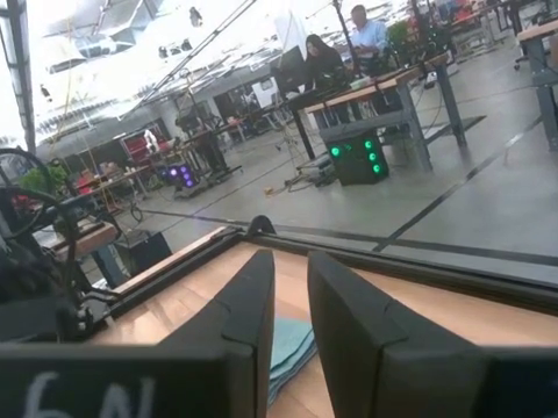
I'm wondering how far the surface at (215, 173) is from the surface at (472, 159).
10.9 feet
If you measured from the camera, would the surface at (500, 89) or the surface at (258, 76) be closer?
The surface at (500, 89)
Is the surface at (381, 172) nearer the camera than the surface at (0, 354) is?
No
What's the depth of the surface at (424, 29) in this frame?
11.7 feet
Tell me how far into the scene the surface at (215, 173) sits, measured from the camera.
17.5 feet
